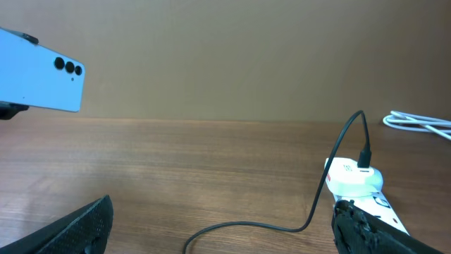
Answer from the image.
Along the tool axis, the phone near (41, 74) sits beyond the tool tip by 187 millimeters.
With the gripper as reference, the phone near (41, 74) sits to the left.
